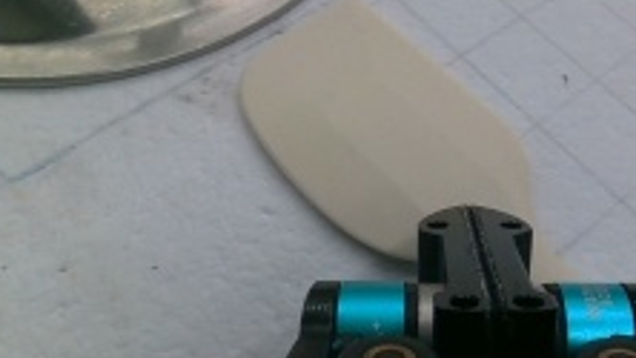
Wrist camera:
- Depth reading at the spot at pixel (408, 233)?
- 0.116 m.
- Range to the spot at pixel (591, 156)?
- 0.123 m.
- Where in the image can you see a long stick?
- This photo doesn't show any long stick.
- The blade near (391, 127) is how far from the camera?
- 0.129 m.
